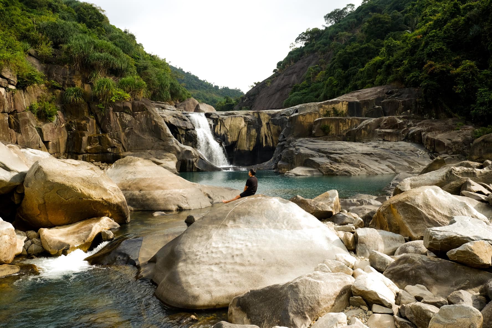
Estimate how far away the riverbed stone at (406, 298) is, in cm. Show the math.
Edges: (395, 300), (416, 300)
Physical span ≈ 25.0 cm
Span in the image = 416 − 395 = 21 px
Focal length ≈ 290 px
Distance from the camera = focal length × physical span / span in the image = 290 × 25.0 / 21 = 345.2 cm
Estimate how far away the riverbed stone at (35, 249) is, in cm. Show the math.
Edges: (27, 250), (43, 250)
Physical span ≈ 37.2 cm
Span in the image = 43 − 27 = 16 px
Distance from the camera = focal length × physical span / span in the image = 290 × 37.2 / 16 = 674.2 cm
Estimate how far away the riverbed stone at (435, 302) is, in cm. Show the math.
Edges: (420, 301), (448, 303)
Physical span ≈ 30.4 cm
Span in the image = √((448 − 420)² + (303 − 301)²) = 28 px
Distance from the camera = focal length × physical span / span in the image = 290 × 30.4 / 28 = 314.9 cm
